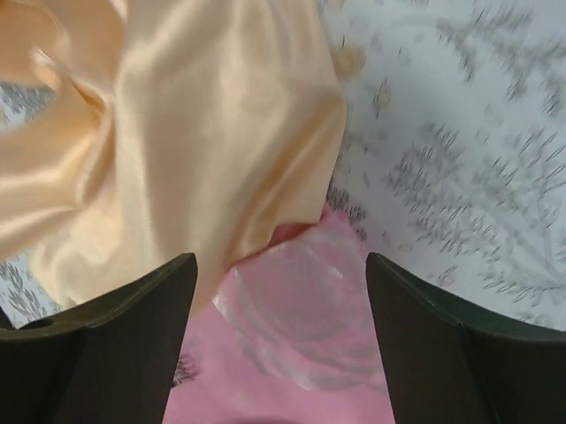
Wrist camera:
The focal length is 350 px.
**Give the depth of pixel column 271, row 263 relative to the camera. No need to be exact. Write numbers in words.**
Twenty-one centimetres

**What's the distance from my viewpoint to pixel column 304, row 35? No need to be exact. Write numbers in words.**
Eighteen centimetres

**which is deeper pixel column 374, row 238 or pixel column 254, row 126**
Pixel column 374, row 238

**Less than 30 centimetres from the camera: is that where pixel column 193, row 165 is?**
Yes

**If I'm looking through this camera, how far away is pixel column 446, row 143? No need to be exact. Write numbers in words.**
Nineteen centimetres

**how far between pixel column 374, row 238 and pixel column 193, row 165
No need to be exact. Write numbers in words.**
Eleven centimetres

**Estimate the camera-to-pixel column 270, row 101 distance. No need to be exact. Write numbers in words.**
Eighteen centimetres

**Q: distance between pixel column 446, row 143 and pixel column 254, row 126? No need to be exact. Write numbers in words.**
Ten centimetres

